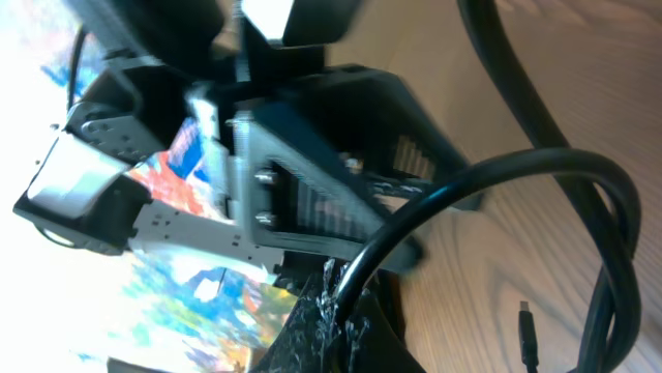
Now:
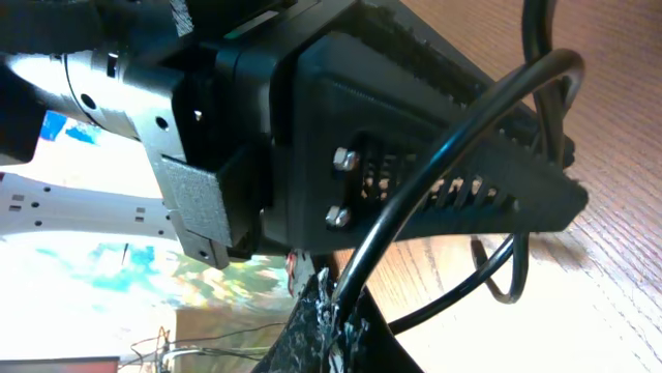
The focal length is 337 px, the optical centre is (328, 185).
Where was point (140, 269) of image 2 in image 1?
[229, 301]
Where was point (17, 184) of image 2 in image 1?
[159, 207]
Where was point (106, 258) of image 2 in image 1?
[203, 285]
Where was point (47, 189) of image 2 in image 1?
[176, 213]
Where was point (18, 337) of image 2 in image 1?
[128, 342]
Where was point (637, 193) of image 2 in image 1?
out of view
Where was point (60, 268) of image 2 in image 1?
[168, 288]
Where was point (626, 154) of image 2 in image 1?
out of view
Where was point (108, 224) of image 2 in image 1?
[212, 247]
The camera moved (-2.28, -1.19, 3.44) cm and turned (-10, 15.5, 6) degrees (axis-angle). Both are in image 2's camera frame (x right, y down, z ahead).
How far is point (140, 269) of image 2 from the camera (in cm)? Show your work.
Match in image 1: (229, 301)
Lens distortion: small
Corrected for the turn = (229, 301) rotated by (10, -15.5, -6) degrees = (138, 263)
Disparity in y = 263 - 269 = -6 px, too small to triangulate
Depth by eye ≈ 129.7 cm
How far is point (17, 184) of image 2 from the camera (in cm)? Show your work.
Match in image 1: (159, 207)
Lens distortion: small
Corrected for the turn = (159, 207) rotated by (10, -15.5, -6) degrees = (24, 173)
Disparity in y = 173 - 184 = -11 px
Pixels from centre = 173 - 185 = -12 px
Depth = (focal length · move down - pixels from centre · move ahead) / disparity = (337 · (-1.19) - (-12) · 3.44) / (-11) = (-401.03 - (-41.28)) / (-11) = -359.75 / (-11) = 32.7 cm
